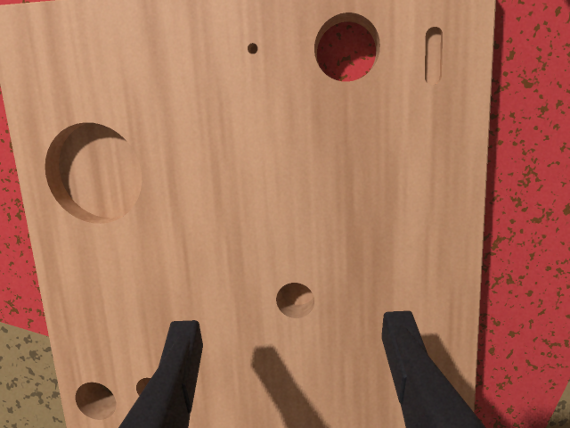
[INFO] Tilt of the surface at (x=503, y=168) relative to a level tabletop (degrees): 0
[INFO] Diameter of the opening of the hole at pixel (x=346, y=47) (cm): 2.4
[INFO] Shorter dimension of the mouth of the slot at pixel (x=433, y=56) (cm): 0.6
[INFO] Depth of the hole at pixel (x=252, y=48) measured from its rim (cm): 0.6
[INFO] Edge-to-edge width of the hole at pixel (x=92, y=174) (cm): 4.3
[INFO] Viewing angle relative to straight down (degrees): 15
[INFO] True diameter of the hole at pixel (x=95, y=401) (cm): 2.1
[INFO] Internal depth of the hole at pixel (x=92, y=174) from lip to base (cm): 1.0
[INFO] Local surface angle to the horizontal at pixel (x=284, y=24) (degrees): 0
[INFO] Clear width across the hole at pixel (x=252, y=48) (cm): 0.4
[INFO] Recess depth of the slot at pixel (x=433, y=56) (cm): 0.3
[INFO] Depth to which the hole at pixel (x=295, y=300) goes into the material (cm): 1.4
